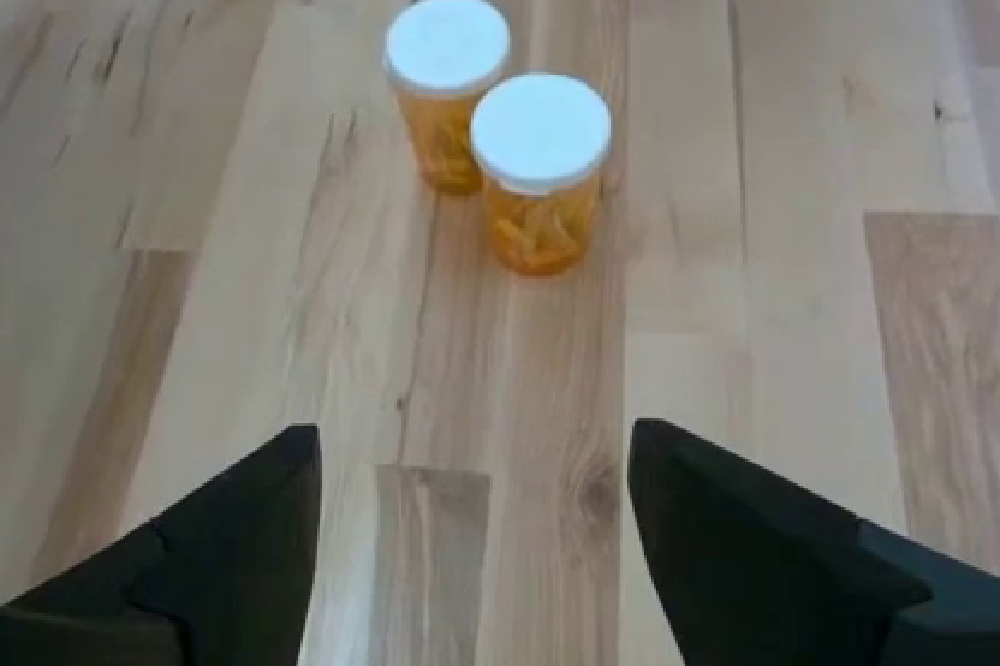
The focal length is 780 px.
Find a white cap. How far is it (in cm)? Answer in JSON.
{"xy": [542, 126], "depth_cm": 25.3}
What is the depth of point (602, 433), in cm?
27.2
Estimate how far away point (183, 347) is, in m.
0.313
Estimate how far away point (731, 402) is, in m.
0.270
